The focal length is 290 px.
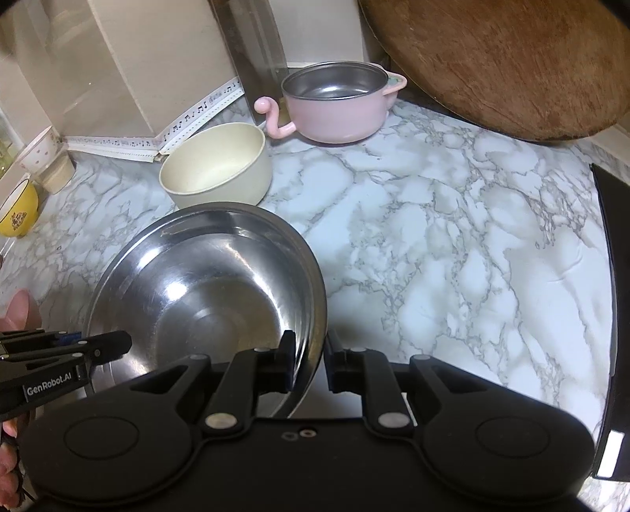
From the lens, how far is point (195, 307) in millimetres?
206

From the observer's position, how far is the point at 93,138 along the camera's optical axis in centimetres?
36.9

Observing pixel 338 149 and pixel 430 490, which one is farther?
pixel 338 149

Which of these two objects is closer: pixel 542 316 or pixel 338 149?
pixel 542 316

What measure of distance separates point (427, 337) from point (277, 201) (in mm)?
192

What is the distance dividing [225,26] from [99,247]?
1.068 ft

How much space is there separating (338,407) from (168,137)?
0.33 metres

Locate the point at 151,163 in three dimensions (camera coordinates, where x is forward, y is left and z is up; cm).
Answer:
(29.7, 18.6, 12.3)

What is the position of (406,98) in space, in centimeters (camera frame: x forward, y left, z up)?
(38.1, -15.0, 26.0)

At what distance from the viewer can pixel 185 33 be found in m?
0.24

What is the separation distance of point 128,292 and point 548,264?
1.181 ft

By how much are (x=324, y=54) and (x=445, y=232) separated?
311mm

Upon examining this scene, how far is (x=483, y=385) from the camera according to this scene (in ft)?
0.22

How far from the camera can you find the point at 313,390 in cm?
19.0

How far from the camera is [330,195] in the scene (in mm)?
287

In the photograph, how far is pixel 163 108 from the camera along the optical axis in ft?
0.89

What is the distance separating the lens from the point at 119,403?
0.179ft

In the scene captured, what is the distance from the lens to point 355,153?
0.32 m

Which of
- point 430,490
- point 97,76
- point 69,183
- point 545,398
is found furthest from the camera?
point 69,183

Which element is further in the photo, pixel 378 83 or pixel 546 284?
pixel 378 83

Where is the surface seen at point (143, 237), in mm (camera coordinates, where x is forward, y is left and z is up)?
(196, 124, 23)

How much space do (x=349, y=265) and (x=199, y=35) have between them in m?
0.33

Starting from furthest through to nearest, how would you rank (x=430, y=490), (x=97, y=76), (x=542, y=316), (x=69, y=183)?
(x=69, y=183) > (x=97, y=76) > (x=542, y=316) > (x=430, y=490)
